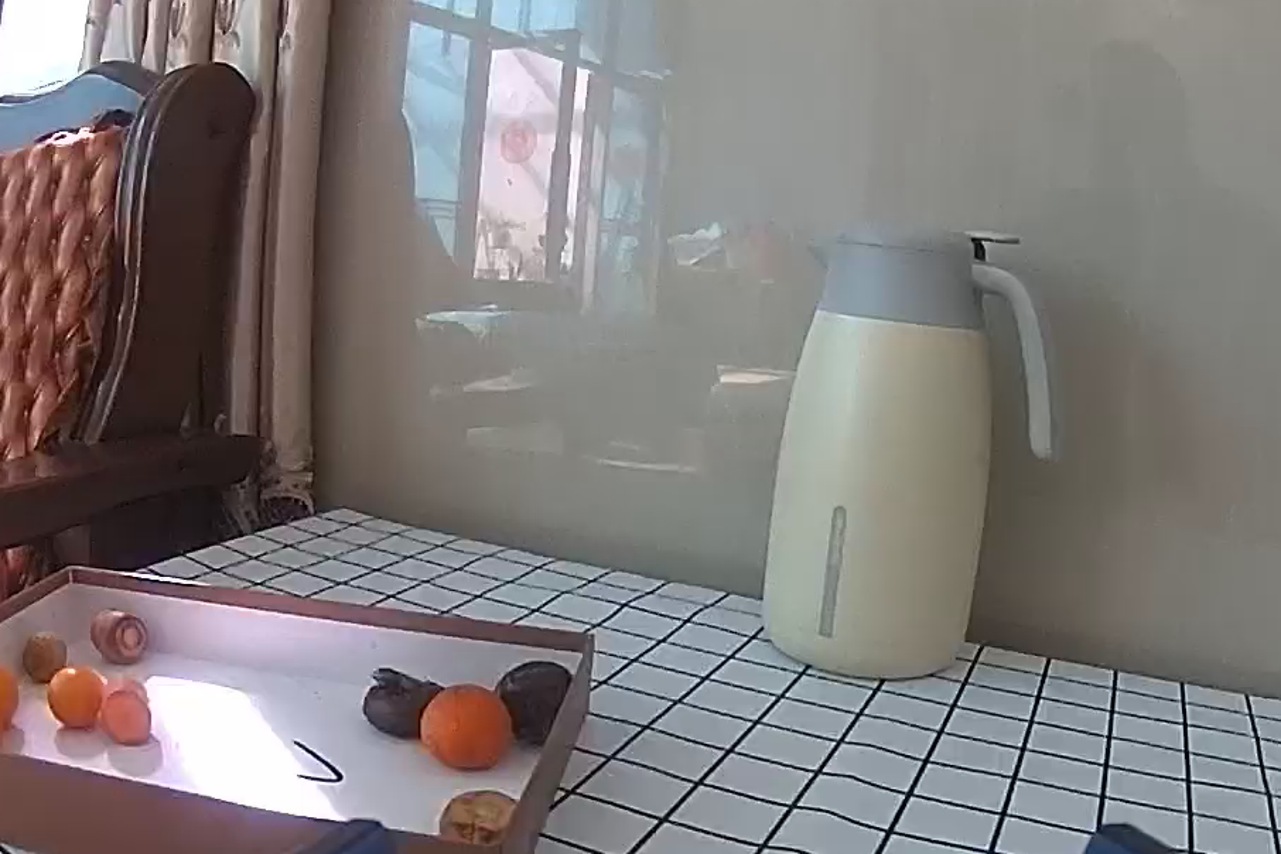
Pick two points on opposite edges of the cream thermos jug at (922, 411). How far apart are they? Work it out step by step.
Actual size ≈ 26.6 cm
Opposite edges: (881, 676), (951, 232)
Size in pixels = √((951 − 881)² + (676 − 232)²) = 449 px
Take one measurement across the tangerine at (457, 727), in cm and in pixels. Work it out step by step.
Actual size ≈ 4.3 cm
Opposite edges: (420, 727), (512, 727)
Size in pixels = 512 − 420 = 92 px
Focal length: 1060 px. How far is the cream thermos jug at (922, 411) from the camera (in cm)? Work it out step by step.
Distance from the camera = focal length × actual size ÷ size in pixels = 1060 × 26.6 ÷ 449 = 62.8 cm
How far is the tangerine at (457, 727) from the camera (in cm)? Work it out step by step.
Distance from the camera = focal length × actual size ÷ size in pixels = 1060 × 4.3 ÷ 92 = 49.5 cm
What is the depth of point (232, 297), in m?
0.850
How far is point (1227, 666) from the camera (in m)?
0.680
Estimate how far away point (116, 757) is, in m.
0.434
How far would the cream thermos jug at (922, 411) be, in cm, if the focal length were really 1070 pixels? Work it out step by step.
Distance from the camera = focal length × actual size ÷ size in pixels = 1070 × 26.6 ÷ 449 = 63.4 cm
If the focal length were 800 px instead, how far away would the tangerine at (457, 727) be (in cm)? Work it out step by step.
Distance from the camera = focal length × actual size ÷ size in pixels = 800 × 4.3 ÷ 92 = 37.4 cm
